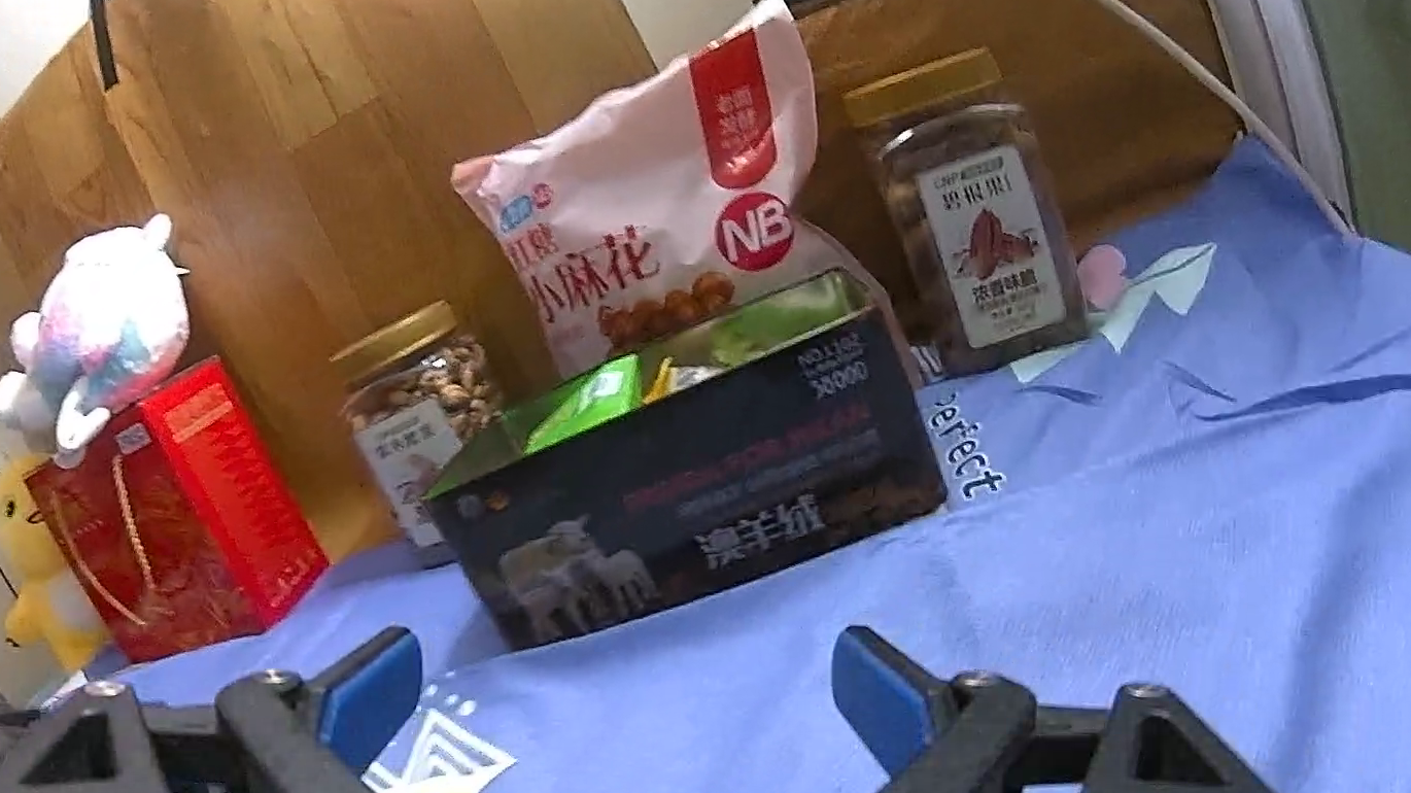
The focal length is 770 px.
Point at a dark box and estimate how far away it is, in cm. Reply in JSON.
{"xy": [800, 452], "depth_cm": 28.3}
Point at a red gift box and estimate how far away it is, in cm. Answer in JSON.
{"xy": [182, 536], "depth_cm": 49.1}
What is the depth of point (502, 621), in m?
0.328
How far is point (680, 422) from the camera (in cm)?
28.5
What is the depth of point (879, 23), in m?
0.392
